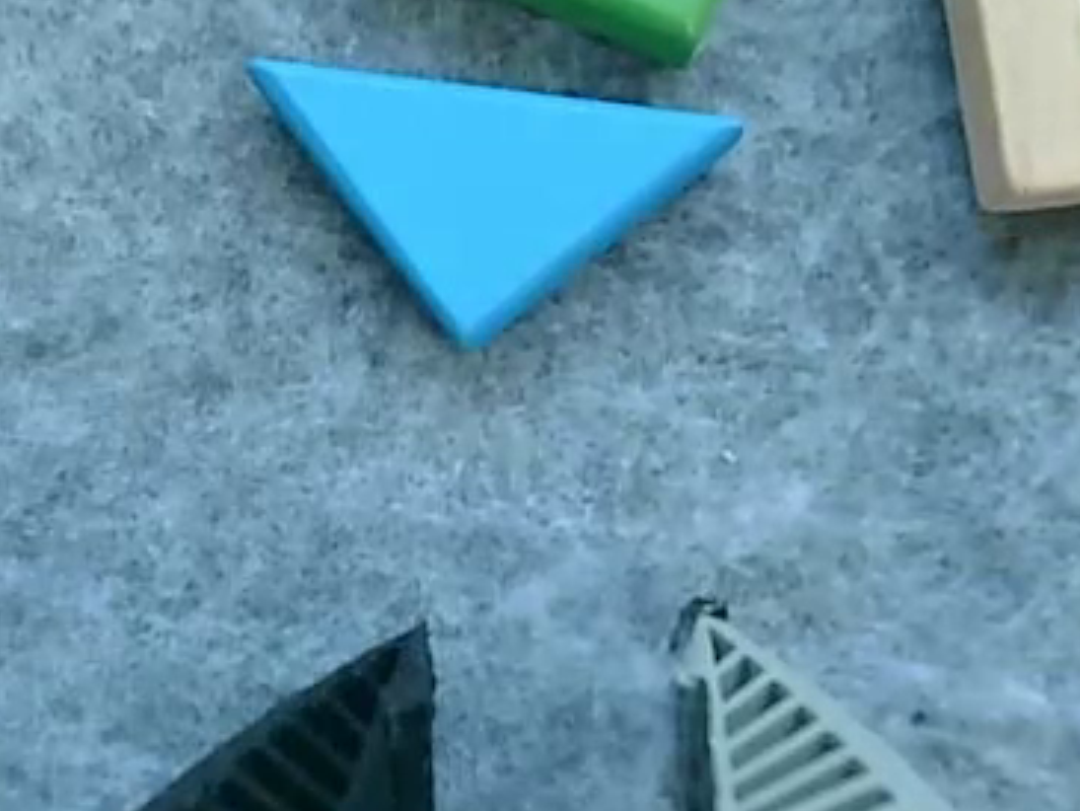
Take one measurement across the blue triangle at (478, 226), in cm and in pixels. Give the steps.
Physical size ≈ 2.4 cm
Endpoints: (464, 344), (497, 85)
Size in pixels = √((497 - 464)² + (344 - 85)²) = 261 px
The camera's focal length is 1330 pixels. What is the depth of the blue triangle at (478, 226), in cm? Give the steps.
Distance = focal length · physical size / size in pixels = 1330 · 2.4 / 261 = 12.2 cm
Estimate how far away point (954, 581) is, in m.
0.13
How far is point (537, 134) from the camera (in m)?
0.12
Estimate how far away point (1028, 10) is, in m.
0.12
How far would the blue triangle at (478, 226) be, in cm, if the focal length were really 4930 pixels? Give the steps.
Distance = focal length · physical size / size in pixels = 4930 · 2.4 / 261 = 45.3 cm
